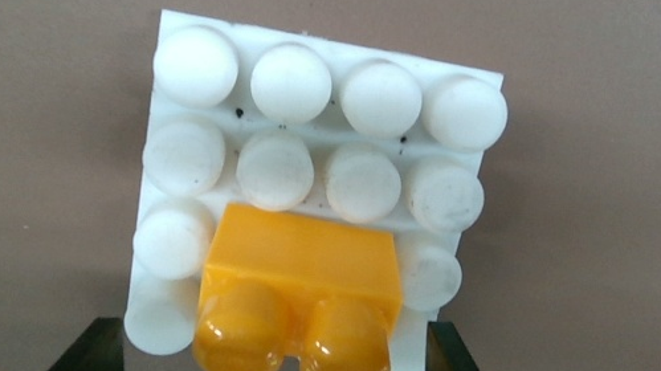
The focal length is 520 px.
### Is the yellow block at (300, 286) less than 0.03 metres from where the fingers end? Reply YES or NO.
YES

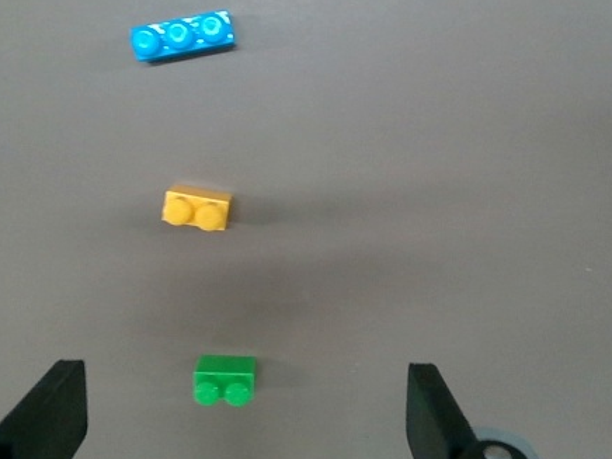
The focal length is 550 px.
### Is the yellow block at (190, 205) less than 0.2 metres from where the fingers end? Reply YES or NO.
NO

